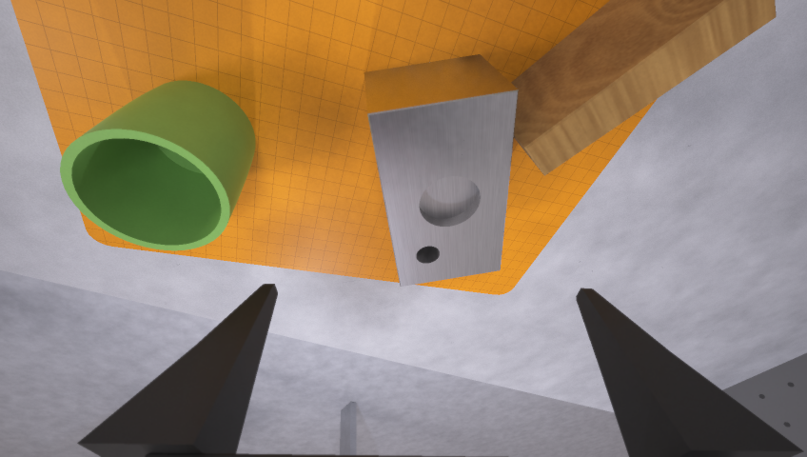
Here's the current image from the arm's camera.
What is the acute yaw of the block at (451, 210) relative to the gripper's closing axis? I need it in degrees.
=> 82 deg
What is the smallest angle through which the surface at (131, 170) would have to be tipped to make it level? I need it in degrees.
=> 88 deg
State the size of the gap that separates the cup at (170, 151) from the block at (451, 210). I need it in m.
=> 0.063 m
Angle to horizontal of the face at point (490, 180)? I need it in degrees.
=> 0 deg
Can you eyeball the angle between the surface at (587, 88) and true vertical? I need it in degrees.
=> 0 deg
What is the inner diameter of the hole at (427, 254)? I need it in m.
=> 0.013 m
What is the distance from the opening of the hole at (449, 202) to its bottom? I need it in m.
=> 0.007 m
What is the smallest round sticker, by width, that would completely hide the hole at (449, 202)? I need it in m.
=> 0.030 m
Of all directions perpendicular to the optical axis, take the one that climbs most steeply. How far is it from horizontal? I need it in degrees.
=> 41 deg
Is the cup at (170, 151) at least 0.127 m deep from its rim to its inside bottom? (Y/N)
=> N
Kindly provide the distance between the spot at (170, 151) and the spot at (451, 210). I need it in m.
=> 0.157 m
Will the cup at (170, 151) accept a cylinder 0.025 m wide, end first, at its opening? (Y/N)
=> Y
